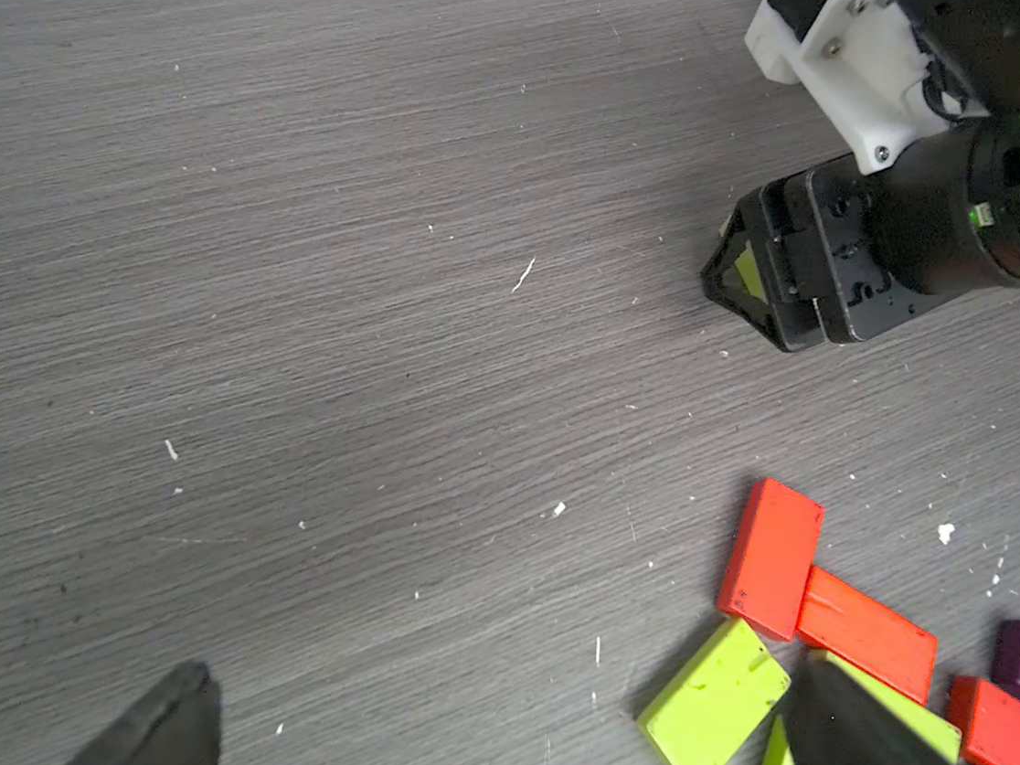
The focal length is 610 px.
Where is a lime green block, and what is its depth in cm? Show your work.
Location: (706, 712)
Edge pixels: (664, 760), (764, 648)
Apparent span = √((764 - 664)² + (760 - 648)²) = 150 px
Actual span ≈ 5.9 cm
Distance = focal length · actual span / apparent span = 610 · 5.9 / 150 = 24.0 cm
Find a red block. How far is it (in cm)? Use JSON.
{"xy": [1016, 743], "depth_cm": 25.0}
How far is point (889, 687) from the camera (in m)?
0.252
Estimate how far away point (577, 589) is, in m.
0.269
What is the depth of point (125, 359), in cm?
28.8
